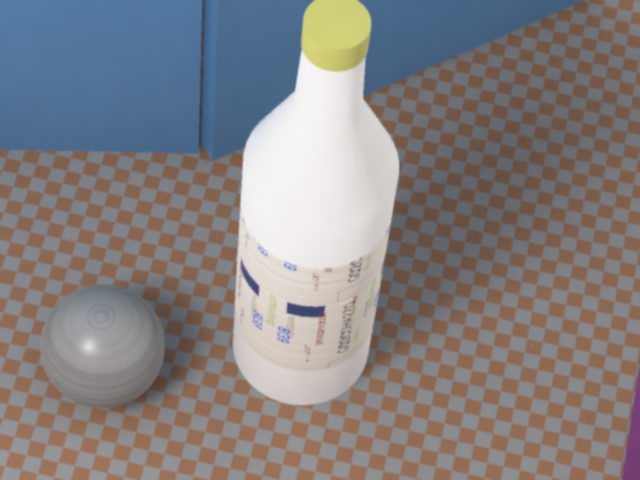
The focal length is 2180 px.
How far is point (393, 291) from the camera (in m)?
1.241
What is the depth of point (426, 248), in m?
1.257
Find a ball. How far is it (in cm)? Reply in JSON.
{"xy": [102, 346], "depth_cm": 114.1}
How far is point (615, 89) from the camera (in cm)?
132.3
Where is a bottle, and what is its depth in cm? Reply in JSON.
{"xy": [314, 220], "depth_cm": 103.8}
